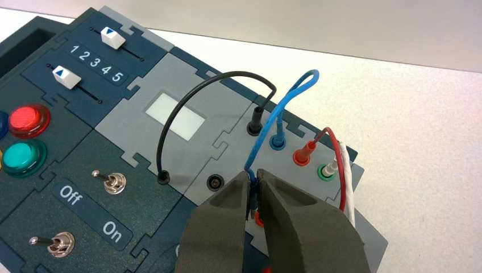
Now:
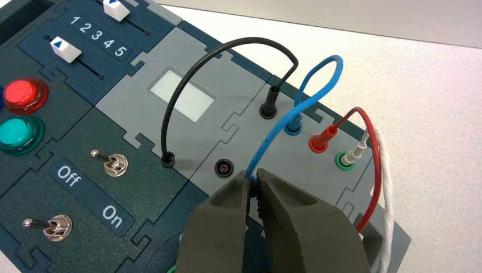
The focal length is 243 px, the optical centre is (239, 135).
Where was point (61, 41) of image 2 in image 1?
[62, 70]
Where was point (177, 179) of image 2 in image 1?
[172, 194]
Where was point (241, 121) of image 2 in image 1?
[230, 139]
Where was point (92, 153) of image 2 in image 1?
[94, 173]
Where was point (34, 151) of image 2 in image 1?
[37, 173]
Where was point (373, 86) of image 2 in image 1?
[355, 99]
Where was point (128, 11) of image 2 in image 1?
[124, 40]
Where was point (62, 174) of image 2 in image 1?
[64, 193]
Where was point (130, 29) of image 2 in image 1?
[126, 56]
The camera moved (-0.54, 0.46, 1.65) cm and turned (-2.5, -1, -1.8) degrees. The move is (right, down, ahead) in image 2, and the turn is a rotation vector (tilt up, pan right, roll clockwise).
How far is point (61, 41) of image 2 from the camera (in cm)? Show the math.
In image 1: (62, 70)
Lens distortion: small
With the camera's turn undone = (62, 70) rotated by (2.5, 1, 1.8) degrees = (68, 54)
Disparity in y = 54 - 41 = 13 px
Pixels from centre = 54 - 135 = -81 px
Depth = (focal length * move down - pixels from centre * move ahead) / disparity = (243 * 0.46 - (-81) * 1.65) / 13 = (111.78 - (-133.65)) / 13 = 245.43 / 13 = 18.9 cm
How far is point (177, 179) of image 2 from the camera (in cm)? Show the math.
In image 1: (172, 194)
Lens distortion: small
With the camera's turn undone = (172, 194) rotated by (2.5, 1, 1.8) degrees = (176, 181)
Disparity in y = 181 - 179 = 2 px, too small to triangulate
Depth by eye: about 17.4 cm
